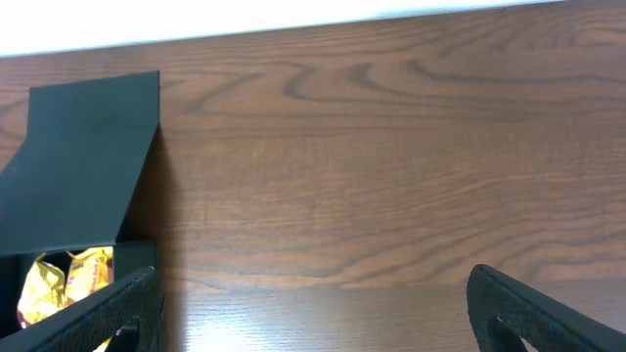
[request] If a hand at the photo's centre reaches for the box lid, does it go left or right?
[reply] left
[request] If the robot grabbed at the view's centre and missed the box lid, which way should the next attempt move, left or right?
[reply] left
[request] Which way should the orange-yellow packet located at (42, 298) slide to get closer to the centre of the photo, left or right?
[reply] right
